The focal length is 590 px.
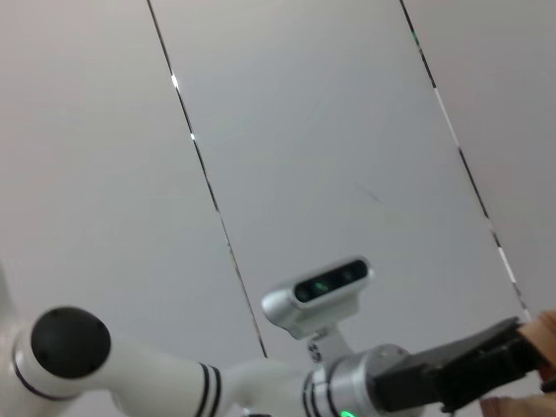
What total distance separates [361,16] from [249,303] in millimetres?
518

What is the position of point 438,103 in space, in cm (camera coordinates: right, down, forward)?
(26.7, -17.4, 99.5)

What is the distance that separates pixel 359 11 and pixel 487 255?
1.499ft

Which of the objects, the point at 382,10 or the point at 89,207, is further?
the point at 382,10

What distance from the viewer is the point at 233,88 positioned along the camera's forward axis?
0.954m

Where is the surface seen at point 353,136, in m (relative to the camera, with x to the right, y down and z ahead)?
(0.123, -0.117, 0.964)

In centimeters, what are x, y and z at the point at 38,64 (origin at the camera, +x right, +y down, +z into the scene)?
(-36.3, -21.9, 91.7)

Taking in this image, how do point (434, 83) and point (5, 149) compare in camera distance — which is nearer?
point (5, 149)

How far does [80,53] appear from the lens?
92.9 centimetres

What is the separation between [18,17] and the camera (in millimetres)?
929

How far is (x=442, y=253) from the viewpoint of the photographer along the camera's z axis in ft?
3.091

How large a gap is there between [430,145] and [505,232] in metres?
0.182

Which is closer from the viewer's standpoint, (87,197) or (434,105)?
(87,197)

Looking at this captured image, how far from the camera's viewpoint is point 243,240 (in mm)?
901

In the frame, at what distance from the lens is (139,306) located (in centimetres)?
85.8

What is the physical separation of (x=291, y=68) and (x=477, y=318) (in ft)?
1.622

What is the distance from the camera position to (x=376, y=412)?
436 millimetres

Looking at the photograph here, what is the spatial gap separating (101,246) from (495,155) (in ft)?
1.988

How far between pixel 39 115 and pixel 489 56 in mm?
674

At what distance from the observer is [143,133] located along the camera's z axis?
91.5 centimetres

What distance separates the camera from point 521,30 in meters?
0.832
